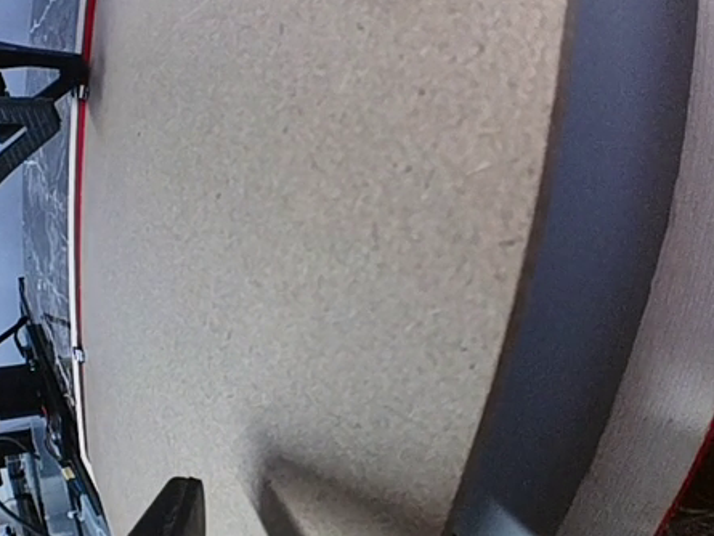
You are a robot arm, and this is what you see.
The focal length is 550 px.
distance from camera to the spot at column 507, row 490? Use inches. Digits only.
4.2
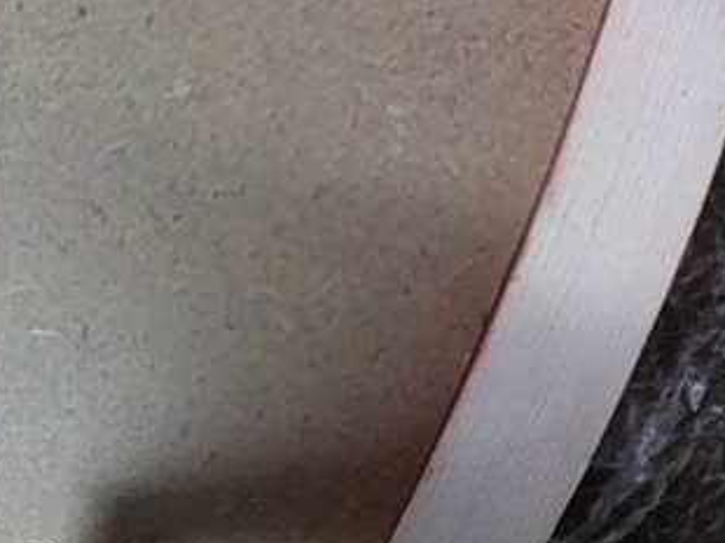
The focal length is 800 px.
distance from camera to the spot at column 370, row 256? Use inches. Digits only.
3.8
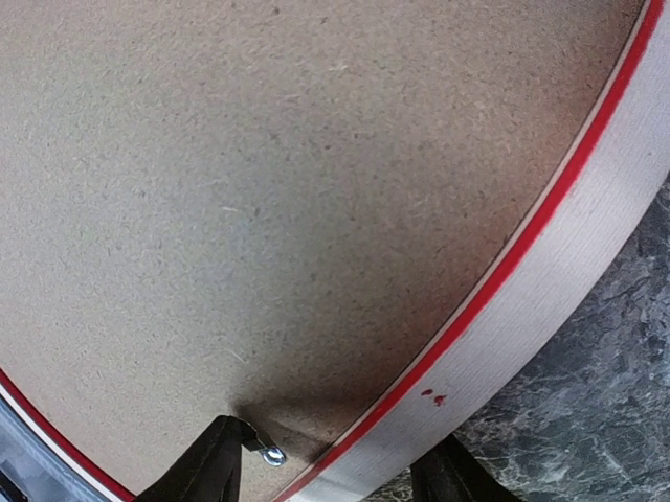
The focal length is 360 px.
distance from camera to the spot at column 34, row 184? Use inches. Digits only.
3.5
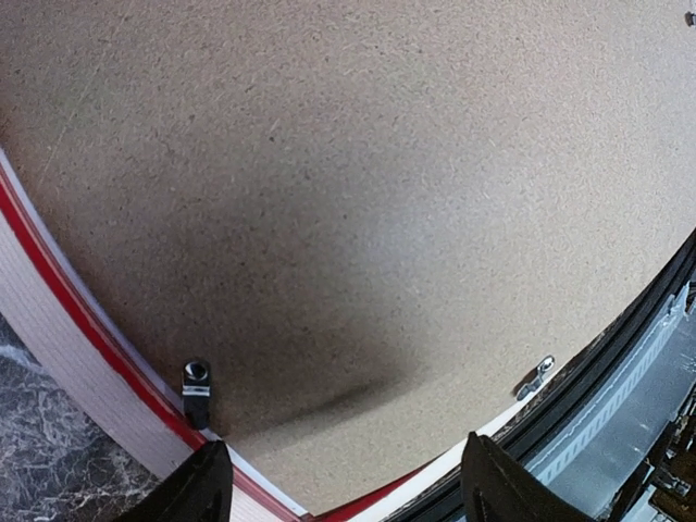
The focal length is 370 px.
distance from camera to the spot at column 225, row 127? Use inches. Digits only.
3.4
